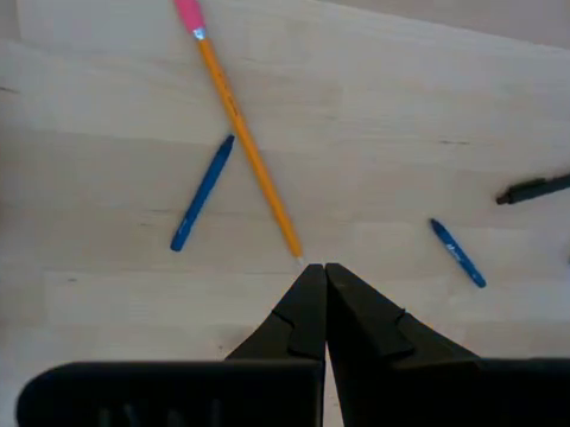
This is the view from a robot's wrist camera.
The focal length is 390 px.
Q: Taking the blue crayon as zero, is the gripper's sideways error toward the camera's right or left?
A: right
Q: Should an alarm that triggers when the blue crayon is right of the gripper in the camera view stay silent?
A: yes
